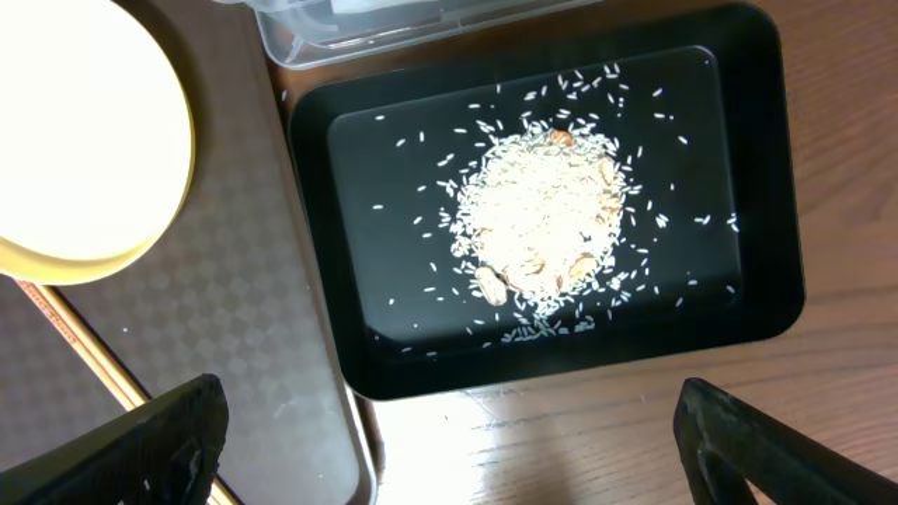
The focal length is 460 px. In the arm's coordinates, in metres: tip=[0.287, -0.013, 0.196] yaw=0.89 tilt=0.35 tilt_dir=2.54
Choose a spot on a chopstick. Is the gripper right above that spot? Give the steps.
Chopstick: at (70, 327)
Where the gripper would land: (455, 279)
Gap right in the image ≈ -0.266 m
Gap up in the image ≈ -0.037 m
Image right, in the arm's axes = (cos(yaw), sin(yaw)) = (cos(0.89), sin(0.89)) = (0.629, 0.777)
Image up, in the arm's axes = (-sin(yaw), cos(yaw)) = (-0.777, 0.629)
Move = gap right × image right + gap up × image up = -0.266 × (0.629, 0.777) + (-0.037) × (-0.777, 0.629) = (-0.139, -0.230) m
Target = tip + move = (0.287, -0.013) + (-0.139, -0.230) = (0.148, -0.243) m
Distance to move = √((-0.139)² + (-0.230)²) = 0.269 m
Lined up (within 0.02 m)? 0.269 ≥ 0.02, so no
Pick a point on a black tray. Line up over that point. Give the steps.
Black tray: at (703, 55)
Where the gripper would land: (455, 279)
Gap right in the image ≈ 0.151 m
Gap up in the image ≈ 0.142 m
Image right, in the arm's axes = (cos(yaw), sin(yaw)) = (cos(0.89), sin(0.89)) = (0.629, 0.777)
Image up, in the arm's axes = (-sin(yaw), cos(yaw)) = (-0.777, 0.629)
Move = gap right × image right + gap up × image up = 0.151 × (0.629, 0.777) + 0.142 × (-0.777, 0.629) = (-0.015, 0.207) m
Target = tip + move = (0.287, -0.013) + (-0.015, 0.207) = (0.272, 0.194) m
Distance to move = √((-0.015)² + 0.207²) = 0.208 m
Lined up before the move (within 0.02 m)? 0.208 ≥ 0.02, so no
